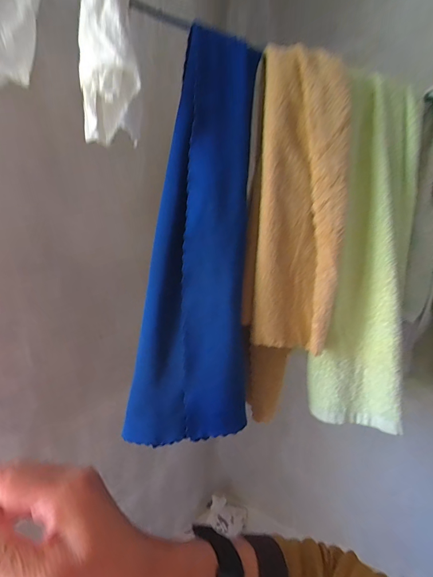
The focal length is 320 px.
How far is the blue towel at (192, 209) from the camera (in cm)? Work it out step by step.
Edge pixels: (235, 36), (168, 445)
Physical size ≈ 40.7 cm
Apparent size = √((235 − 168)² + (445 − 36)²) = 414 px
Distance = focal length × physical size ÷ apparent size = 320 × 40.7 ÷ 414 = 31.5 cm
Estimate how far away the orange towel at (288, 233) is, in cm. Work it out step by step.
Edge pixels: (303, 46), (269, 419)
Physical size ≈ 40.5 cm
Apparent size = √((303 − 269)² + (419 − 46)²) = 375 px
Distance = focal length × physical size ÷ apparent size = 320 × 40.5 ÷ 375 = 34.6 cm
